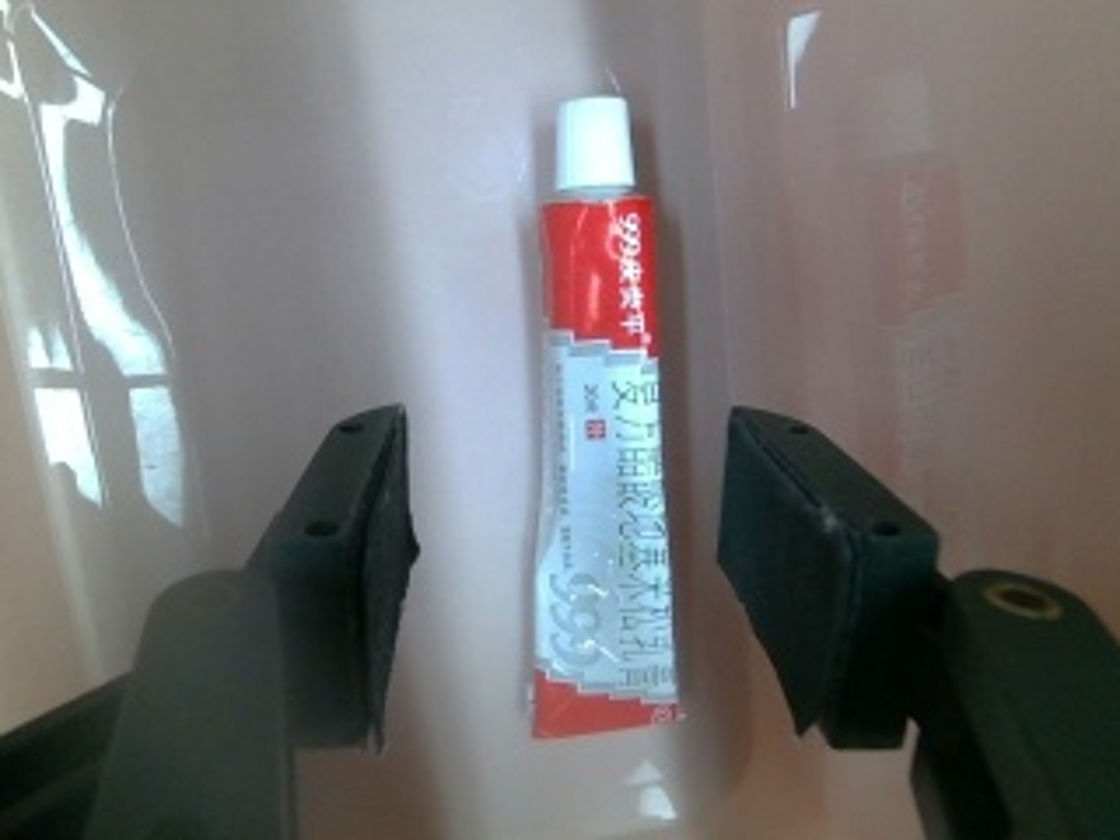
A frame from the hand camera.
(1) how wide the white cap at pixel <593, 141> is?
Solution: 1.3 cm
(2) how wide the tube at pixel <607, 474> is?
Solution: 2.3 cm
(3) how long is the tube at pixel <607, 474>
Solution: 12.7 cm
